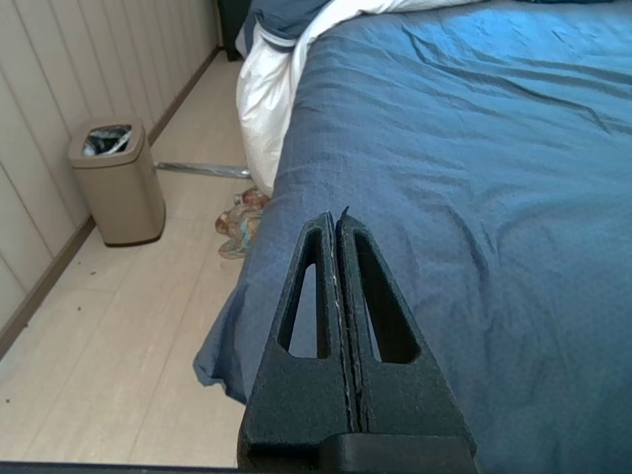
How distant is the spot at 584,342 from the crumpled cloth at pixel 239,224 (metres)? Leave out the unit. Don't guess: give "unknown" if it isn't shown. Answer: 0.870
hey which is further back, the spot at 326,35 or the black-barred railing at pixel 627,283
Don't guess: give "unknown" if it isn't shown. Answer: unknown
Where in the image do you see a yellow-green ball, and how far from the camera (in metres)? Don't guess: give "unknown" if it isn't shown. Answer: unknown
